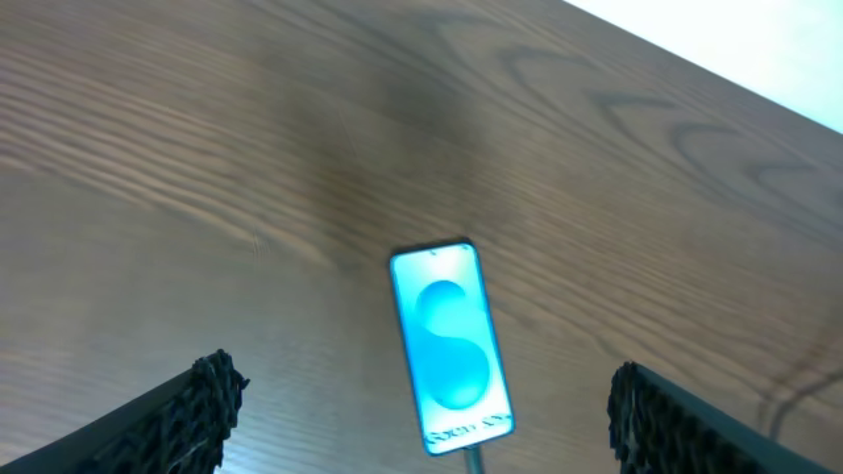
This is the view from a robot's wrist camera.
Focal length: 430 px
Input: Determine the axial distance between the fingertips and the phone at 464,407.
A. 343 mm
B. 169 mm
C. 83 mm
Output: B
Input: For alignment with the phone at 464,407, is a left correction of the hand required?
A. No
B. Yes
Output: A
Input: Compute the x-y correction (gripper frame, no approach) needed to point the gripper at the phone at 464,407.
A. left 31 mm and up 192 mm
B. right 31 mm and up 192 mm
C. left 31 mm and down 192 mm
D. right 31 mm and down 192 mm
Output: D
